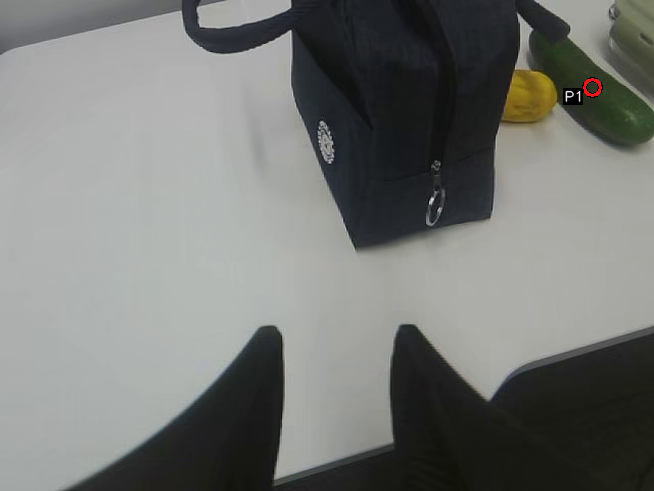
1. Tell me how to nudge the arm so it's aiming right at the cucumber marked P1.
Right: 0.238 m, up: 0.027 m.
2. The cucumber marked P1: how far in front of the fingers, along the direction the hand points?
0.377 m.
